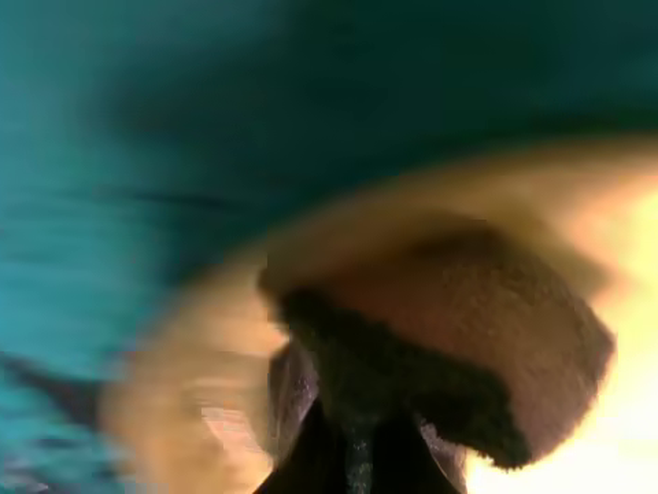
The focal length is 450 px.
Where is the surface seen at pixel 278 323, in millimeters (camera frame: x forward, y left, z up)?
(94, 10, -16)

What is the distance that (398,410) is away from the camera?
0.254 ft

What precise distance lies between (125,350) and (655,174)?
11.4 cm

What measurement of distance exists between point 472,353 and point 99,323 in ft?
0.273

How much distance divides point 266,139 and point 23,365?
0.334 ft

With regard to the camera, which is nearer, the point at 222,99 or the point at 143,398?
the point at 222,99

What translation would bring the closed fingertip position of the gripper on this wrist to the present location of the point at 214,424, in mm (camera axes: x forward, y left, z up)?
(28, 36, -14)

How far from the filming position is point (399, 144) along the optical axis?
0.065 meters

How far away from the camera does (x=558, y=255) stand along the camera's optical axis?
0.073 meters

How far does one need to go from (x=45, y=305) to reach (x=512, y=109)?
0.345 feet

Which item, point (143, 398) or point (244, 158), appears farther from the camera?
point (143, 398)

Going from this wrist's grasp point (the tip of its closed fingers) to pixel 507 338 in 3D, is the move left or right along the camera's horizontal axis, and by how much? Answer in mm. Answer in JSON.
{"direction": "right", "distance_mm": 28}

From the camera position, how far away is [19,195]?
8.4 cm

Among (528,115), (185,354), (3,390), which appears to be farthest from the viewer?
(3,390)

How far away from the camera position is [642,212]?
64 millimetres

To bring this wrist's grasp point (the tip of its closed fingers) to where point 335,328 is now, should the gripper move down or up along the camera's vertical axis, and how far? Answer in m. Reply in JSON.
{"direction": "up", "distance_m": 0.018}

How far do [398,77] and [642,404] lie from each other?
0.084 metres

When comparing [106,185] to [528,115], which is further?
[106,185]

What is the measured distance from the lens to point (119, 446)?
0.470 ft

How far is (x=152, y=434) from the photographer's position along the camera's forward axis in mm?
131

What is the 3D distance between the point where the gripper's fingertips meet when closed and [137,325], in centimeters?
5.1

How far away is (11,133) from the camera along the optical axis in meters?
0.076

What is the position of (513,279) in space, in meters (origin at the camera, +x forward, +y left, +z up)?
(0.076, -0.032, -0.006)

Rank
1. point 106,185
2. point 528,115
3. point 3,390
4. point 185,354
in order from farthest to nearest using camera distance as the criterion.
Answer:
1. point 3,390
2. point 185,354
3. point 106,185
4. point 528,115

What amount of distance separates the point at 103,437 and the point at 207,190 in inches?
4.20

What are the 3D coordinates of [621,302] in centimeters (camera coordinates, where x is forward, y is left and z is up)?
(7.5, -5.2, -1.0)

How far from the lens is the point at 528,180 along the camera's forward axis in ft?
0.214
